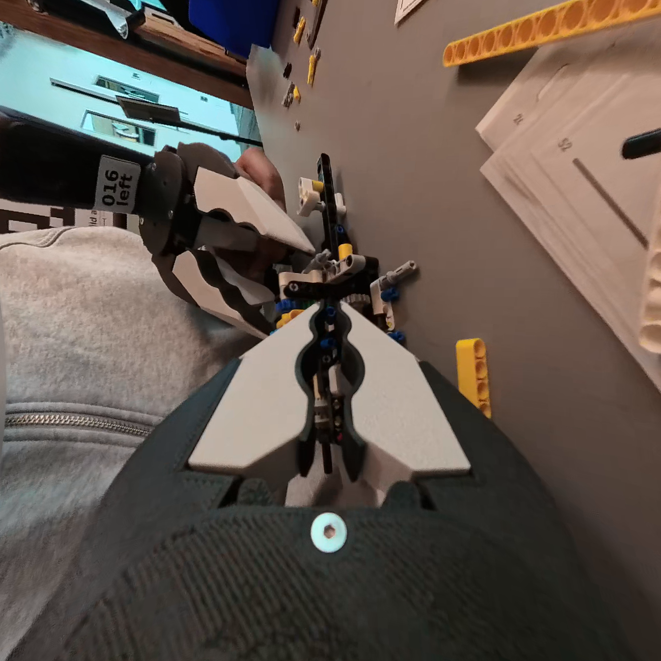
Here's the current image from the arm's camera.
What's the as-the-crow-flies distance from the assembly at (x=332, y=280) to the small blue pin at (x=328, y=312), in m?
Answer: Just about 0.033 m.
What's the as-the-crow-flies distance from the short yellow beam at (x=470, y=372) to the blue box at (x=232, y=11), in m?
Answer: Just about 0.511 m.
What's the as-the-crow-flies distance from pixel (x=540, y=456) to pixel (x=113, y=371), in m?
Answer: Just about 0.292 m.
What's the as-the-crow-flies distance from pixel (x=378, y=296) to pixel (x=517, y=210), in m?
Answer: Just about 0.074 m.
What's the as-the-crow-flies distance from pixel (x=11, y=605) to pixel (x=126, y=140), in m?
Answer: Just about 5.272 m.
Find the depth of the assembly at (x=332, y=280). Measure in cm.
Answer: I'd say 16.2 cm.
